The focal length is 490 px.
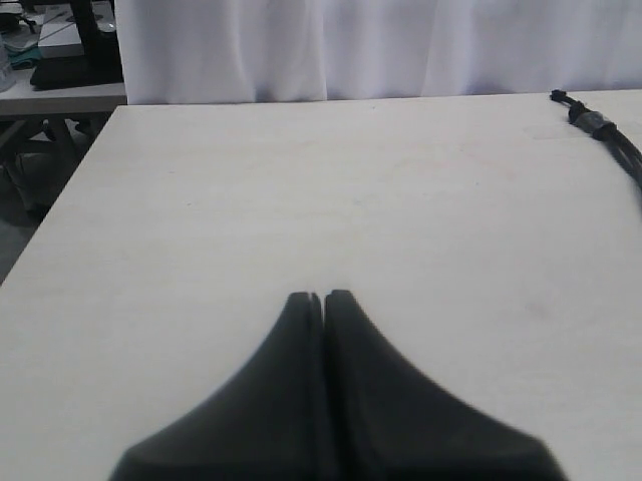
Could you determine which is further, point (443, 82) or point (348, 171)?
point (443, 82)

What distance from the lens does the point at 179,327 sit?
0.35 meters

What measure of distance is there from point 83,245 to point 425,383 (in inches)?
16.05

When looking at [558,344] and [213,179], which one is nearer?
[558,344]

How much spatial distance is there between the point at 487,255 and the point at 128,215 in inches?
12.49

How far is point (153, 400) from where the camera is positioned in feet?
0.99

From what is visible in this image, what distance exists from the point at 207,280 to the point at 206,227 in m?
0.07

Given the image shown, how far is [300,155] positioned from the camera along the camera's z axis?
0.54 m

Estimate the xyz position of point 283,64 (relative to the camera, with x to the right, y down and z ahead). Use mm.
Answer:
(-46, -197, 634)

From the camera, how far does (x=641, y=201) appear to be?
1.525ft

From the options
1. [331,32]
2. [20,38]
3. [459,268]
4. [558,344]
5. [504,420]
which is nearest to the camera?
[504,420]

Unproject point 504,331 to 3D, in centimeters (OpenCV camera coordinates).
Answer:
(12.7, 7.8, 34.1)

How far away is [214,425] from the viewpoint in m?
0.06

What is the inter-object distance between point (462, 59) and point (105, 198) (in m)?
0.47

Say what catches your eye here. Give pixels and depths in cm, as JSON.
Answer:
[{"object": "knot", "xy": [592, 119], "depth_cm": 57.5}]

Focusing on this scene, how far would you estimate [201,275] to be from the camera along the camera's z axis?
1.279 ft

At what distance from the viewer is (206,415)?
66mm

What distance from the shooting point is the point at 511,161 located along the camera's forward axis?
528 millimetres
